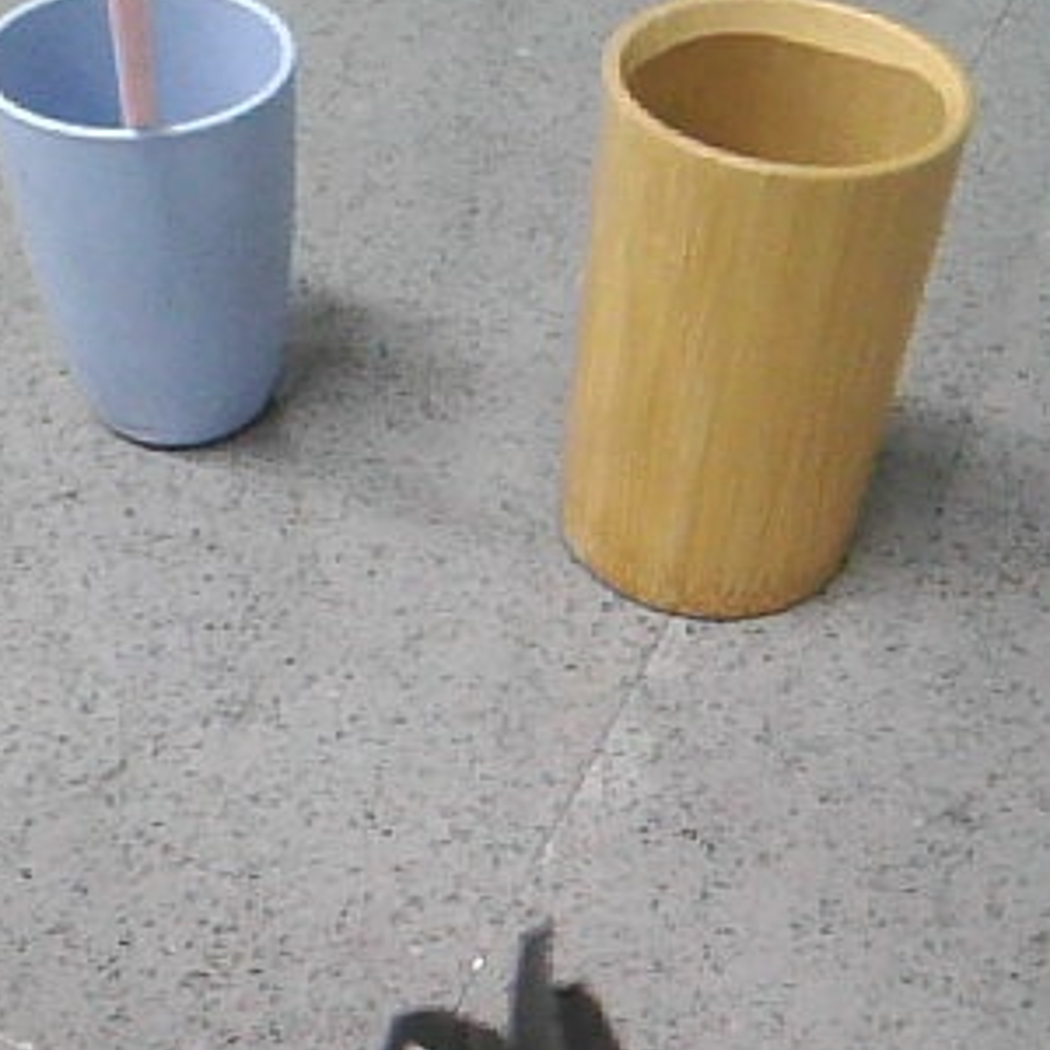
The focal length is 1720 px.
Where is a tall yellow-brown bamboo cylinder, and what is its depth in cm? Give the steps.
Pixel: (785, 127)
Endpoints: (585, 289), (913, 321)
Size in the image = √((913 - 585)² + (321 - 289)²) = 330 px
Real size ≈ 7.5 cm
Depth = focal length · real size / size in the image = 1720 · 7.5 / 330 = 39.1 cm
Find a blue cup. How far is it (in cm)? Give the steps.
Pixel: (155, 229)
Endpoints: (24, 247), (293, 170)
Size in the image = √((293 - 24)² + (247 - 170)²) = 280 px
Real size ≈ 7.2 cm
Depth = focal length · real size / size in the image = 1720 · 7.2 / 280 = 44.2 cm
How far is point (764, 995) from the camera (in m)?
0.37
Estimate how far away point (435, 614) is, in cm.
44.8
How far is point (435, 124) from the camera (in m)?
0.62
